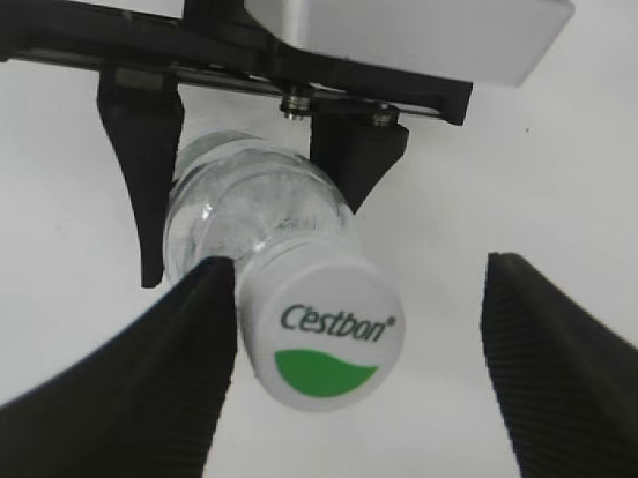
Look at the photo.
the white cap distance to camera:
13.4 cm.
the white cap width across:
3.8 cm.
